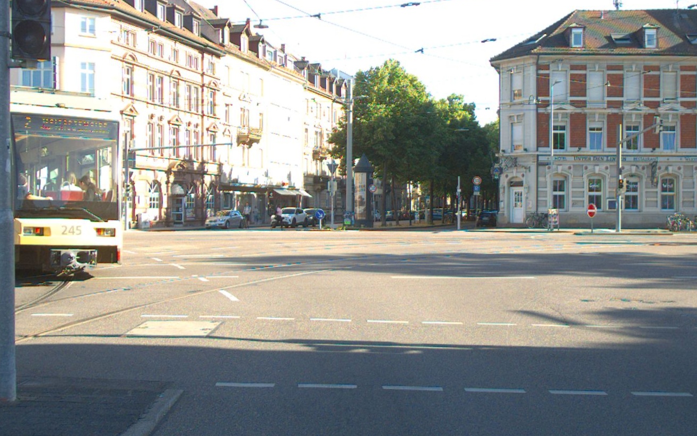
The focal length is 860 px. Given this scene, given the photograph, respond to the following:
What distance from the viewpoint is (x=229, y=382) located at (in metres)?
7.24

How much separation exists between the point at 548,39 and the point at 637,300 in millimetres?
48058

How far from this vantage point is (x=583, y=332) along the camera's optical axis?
33.3 ft

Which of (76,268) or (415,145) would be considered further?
(415,145)

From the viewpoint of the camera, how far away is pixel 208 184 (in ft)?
243

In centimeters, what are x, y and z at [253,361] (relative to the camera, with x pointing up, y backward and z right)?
(-127, -796, -88)

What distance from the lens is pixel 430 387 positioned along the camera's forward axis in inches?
280

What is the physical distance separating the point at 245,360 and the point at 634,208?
2131 inches

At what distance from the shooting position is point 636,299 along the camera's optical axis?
1368cm

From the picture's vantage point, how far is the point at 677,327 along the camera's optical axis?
35.1 ft

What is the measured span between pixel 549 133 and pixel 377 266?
135 feet

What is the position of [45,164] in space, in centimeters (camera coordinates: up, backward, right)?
(124, -2115, -747)

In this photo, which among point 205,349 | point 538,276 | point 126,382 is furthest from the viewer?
point 538,276

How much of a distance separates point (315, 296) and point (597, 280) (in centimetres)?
630

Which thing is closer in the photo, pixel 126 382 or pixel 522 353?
pixel 126 382

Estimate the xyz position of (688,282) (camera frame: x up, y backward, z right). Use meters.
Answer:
(-1.17, -16.27, 6.47)

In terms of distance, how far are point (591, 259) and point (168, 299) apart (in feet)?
42.8

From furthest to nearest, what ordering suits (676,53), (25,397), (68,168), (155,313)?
(676,53) > (68,168) > (155,313) > (25,397)

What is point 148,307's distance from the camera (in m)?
11.6

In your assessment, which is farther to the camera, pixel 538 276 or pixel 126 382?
pixel 538 276

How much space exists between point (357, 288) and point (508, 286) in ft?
9.04

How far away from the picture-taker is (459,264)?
66.1 ft

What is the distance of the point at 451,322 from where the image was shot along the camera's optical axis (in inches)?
425
